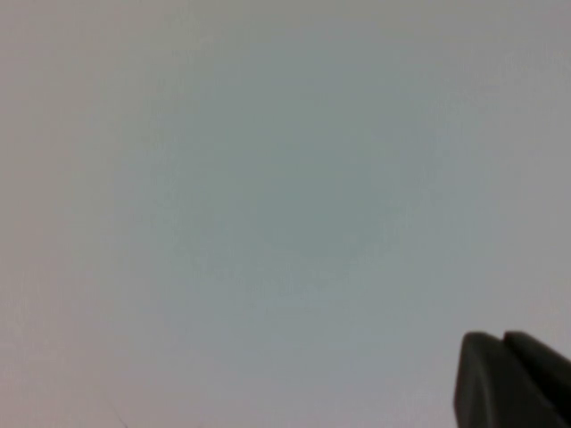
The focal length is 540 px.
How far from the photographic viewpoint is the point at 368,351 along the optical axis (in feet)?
1.416

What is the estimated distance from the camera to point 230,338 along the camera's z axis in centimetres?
44.5

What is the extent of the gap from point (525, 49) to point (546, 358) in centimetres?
34.9

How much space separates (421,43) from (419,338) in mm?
223

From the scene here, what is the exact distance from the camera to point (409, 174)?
0.409 meters

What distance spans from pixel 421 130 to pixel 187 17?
0.650ft

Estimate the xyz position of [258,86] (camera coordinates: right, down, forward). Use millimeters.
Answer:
(-19, -108, 417)

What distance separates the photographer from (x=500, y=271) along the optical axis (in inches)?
16.14

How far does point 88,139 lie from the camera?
17.28 inches

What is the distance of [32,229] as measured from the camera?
45.3cm

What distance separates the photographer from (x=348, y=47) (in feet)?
1.329

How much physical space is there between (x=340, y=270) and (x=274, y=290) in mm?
56

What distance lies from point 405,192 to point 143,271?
220mm

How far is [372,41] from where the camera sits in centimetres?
40.2

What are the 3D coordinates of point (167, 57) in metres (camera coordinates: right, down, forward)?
(-0.090, -0.132, 0.424)

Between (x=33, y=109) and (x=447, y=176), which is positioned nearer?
(x=447, y=176)

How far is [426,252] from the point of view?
41.5 centimetres

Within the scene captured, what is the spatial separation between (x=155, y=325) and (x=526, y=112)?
332 mm

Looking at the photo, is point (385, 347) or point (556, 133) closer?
point (556, 133)

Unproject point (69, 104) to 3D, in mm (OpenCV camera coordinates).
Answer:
(-172, -98, 438)
